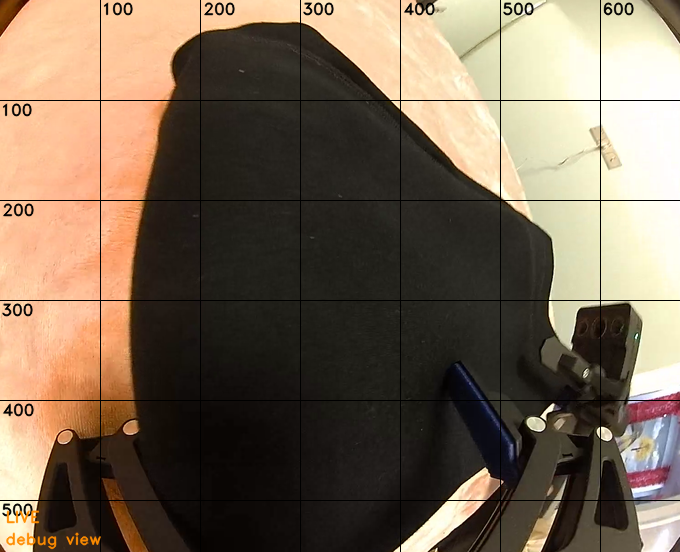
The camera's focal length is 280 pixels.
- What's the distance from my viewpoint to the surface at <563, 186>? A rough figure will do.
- About 96cm
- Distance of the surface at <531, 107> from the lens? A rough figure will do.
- About 107cm
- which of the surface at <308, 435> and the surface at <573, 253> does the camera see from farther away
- The surface at <573, 253>
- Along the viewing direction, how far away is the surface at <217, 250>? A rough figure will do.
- About 8cm
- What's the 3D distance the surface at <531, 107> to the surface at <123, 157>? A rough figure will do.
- About 174cm
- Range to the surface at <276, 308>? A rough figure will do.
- About 8cm
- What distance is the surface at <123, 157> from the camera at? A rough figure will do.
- About 8cm
